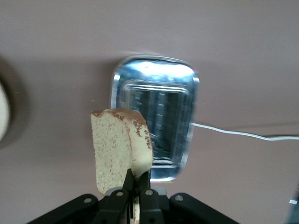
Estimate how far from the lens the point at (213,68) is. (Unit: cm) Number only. 50.1
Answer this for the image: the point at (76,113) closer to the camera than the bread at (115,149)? nope
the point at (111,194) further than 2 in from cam yep
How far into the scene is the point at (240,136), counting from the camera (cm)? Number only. 57.9
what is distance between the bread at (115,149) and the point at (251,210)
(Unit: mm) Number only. 747
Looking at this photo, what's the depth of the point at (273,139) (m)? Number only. 0.598
